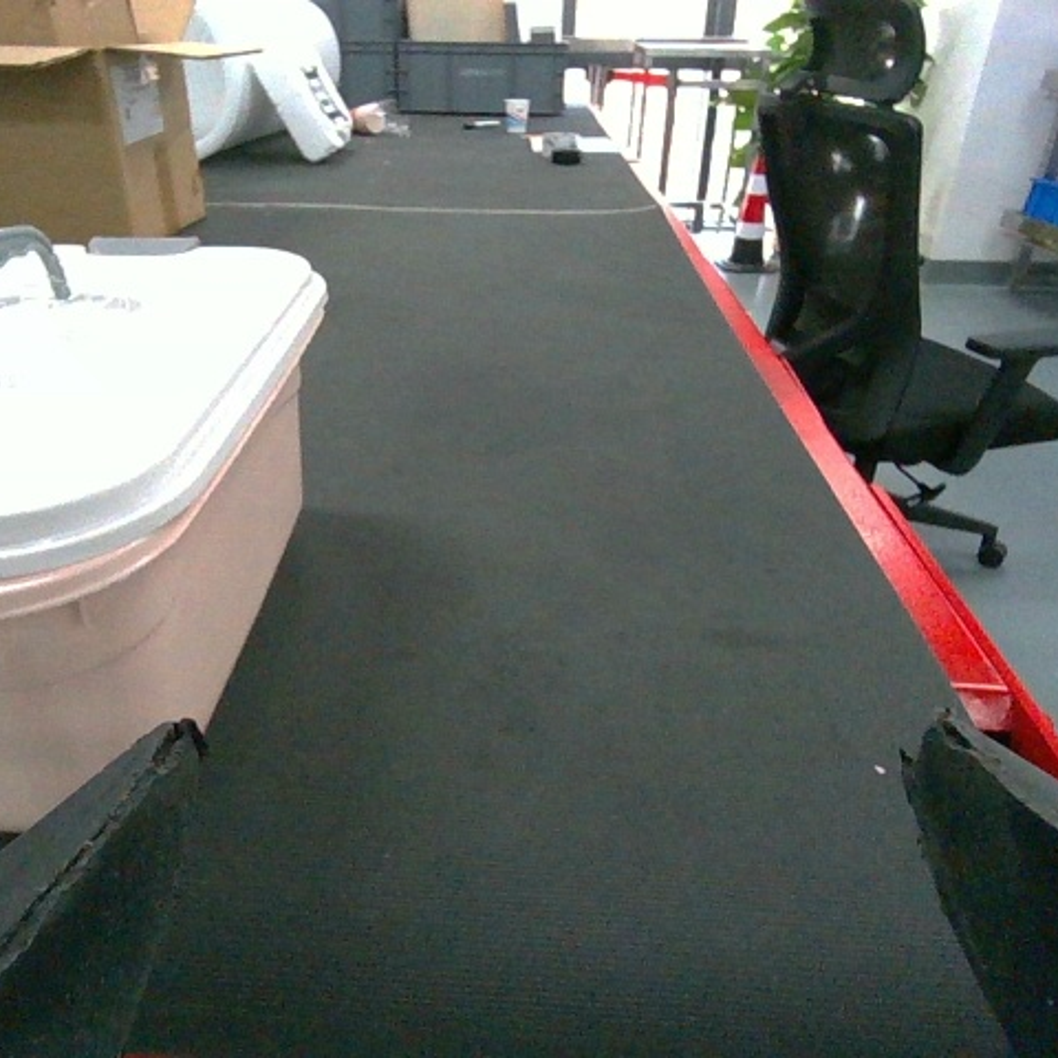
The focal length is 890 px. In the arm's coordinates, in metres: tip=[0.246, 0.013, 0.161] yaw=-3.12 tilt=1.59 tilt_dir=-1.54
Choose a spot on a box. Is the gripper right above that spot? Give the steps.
Box: at (38, 664)
Going straight down, the gripper lands: below the picture
Offset right in the picture: about -0.148 m
Offset up in the picture: about 0.146 m
Picture right, in the arm's axes = (cos(yaw), sin(yaw)) = (cos(-3.12), sin(-3.12)) = (-1.000, -0.022)
Picture up, in the arm's axes = (-sin(yaw), cos(yaw)) = (0.022, -1.000)
Move = offset right * picture right + offset up * picture up = -0.148 * (-1.000, -0.022) + 0.146 * (0.022, -1.000) = (0.151, -0.143) m
Goal = tip + move = (0.246, 0.013) + (0.151, -0.143) = (0.397, -0.130) m
Length of the move = sqrt(0.151^2 + (-0.143)^2) = 0.208 m
Lined up (within 0.02 m)? 0.208 >= 0.02, so no
